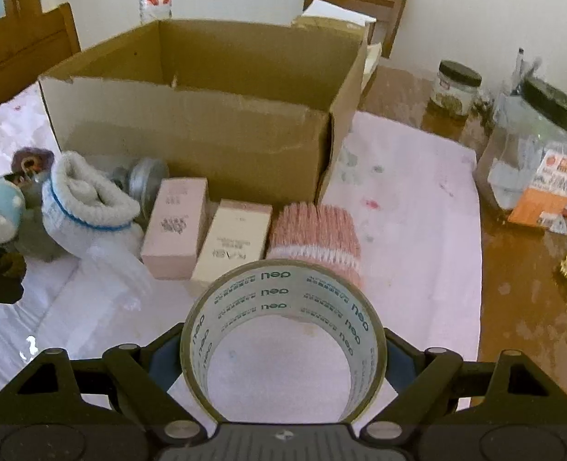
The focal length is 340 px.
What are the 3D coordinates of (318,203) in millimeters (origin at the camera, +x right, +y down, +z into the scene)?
(26, -20, 257)

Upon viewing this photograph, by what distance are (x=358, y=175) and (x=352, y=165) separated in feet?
0.05

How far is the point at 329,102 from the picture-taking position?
0.41 meters

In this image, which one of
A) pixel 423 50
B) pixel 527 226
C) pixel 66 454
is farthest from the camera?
pixel 423 50

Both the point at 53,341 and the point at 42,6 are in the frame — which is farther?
the point at 42,6

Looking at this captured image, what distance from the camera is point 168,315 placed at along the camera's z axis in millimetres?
214

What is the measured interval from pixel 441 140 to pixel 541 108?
0.578 ft

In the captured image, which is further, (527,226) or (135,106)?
(527,226)

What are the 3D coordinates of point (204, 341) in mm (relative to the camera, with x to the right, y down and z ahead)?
(-32, 44, 130)

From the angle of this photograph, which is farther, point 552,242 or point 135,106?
point 552,242

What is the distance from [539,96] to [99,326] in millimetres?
408

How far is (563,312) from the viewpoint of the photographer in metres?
0.24

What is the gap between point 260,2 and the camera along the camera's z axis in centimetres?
119.9

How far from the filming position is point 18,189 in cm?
20.6

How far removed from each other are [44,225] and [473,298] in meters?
0.33

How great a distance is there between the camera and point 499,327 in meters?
0.23

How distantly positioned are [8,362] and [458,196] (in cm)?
43.2

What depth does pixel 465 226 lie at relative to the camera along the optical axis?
29.7 cm

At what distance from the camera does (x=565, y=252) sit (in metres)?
0.29

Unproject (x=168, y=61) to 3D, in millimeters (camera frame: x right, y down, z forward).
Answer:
(-164, -245, 431)

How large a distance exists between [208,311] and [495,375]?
0.340 ft

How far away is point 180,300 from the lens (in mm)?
223

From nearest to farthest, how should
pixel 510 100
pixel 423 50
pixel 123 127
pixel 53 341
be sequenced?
pixel 53 341 → pixel 123 127 → pixel 510 100 → pixel 423 50
